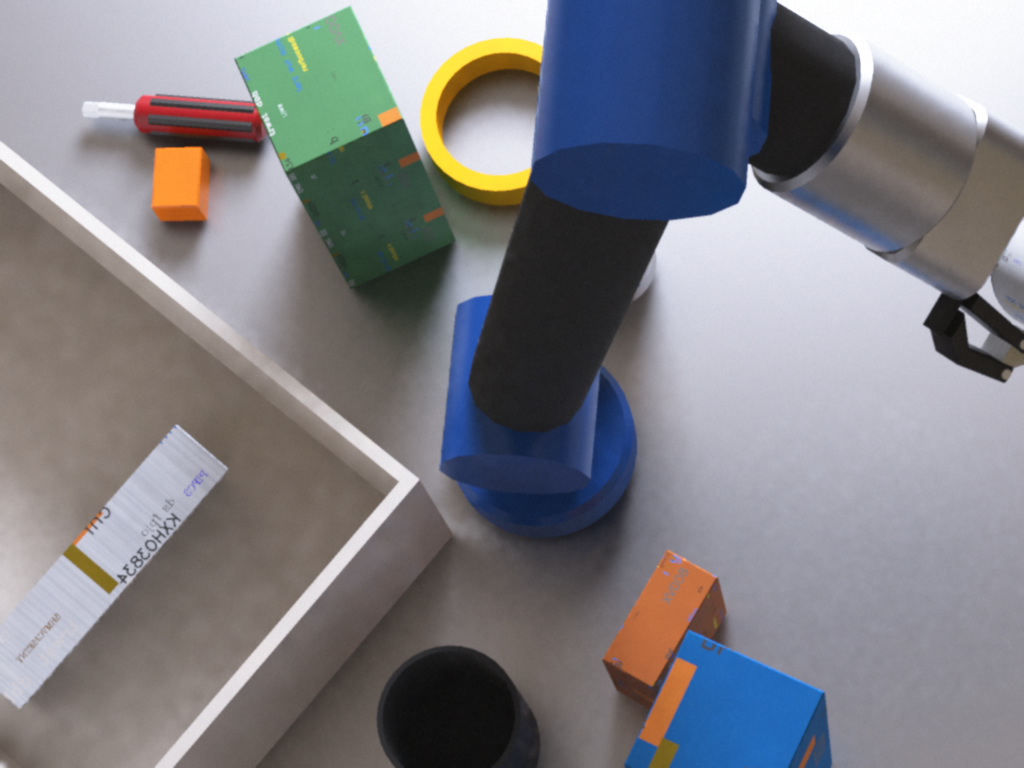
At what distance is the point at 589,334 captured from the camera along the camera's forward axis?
1249 millimetres

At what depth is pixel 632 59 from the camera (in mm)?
989

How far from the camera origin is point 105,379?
160.1cm

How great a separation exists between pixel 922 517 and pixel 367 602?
30.7cm

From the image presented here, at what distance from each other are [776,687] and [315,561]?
353mm

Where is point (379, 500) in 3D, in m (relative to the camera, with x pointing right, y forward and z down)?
(-0.074, 1.559, 0.065)

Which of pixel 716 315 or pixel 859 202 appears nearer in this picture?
pixel 859 202

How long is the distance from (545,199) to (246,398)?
0.504 metres

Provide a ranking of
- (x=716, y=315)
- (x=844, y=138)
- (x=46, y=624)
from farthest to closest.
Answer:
(x=716, y=315), (x=46, y=624), (x=844, y=138)

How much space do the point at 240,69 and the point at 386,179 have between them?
10.0cm

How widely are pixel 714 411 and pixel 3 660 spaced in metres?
0.413

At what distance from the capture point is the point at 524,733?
1445mm

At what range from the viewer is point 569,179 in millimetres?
1020

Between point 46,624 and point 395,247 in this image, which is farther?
point 395,247

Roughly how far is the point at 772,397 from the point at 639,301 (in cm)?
9.5

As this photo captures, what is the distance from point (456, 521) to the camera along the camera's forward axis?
1.553m

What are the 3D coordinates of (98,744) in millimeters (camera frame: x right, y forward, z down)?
(-229, 1539, 200)

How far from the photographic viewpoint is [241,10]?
1662 mm

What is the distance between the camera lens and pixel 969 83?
1.590 metres

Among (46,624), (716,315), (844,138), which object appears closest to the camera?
(844,138)

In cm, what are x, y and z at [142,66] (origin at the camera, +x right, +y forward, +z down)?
(-22.1, 165.9, -19.0)

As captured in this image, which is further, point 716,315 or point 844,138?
point 716,315

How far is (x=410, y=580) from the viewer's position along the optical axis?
154.0 cm
